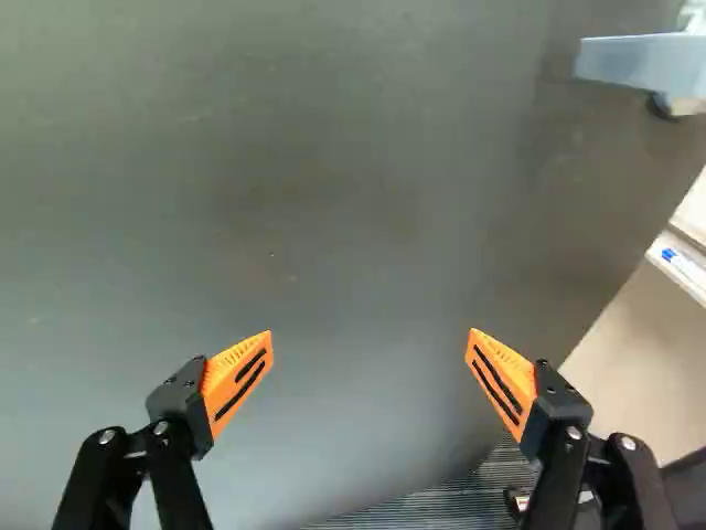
[request] Which is nearest the camera out of the spot at pixel (645,467) and the spot at pixel (114,187)? Reply in plain English.
[reply] Measured from the camera, the closer of the spot at pixel (645,467) and the spot at pixel (114,187) is the spot at pixel (645,467).
[request] Of the spot at pixel (88,198) and the spot at pixel (370,512), which is a longer way from the camera? Reply in plain English.
[reply] Between the spot at pixel (88,198) and the spot at pixel (370,512), the one lying at greater depth is the spot at pixel (370,512).
[request] camera to the spot at pixel (627,374) distance pls
Reply in plain English.
[reply] The spot at pixel (627,374) is at a depth of 71.6cm.
[request] How far is the spot at pixel (623,389) beyond the spot at pixel (178,417) as seen from the camera? Reply in plain English.
[reply] Depth-wise, the spot at pixel (623,389) exceeds the spot at pixel (178,417) by 61.5cm.
[request] How far are the spot at pixel (88,198) and the spot at pixel (370,512) from each other? Reply in plain English.
[reply] The vector from the spot at pixel (88,198) to the spot at pixel (370,512) has a length of 94.0cm.
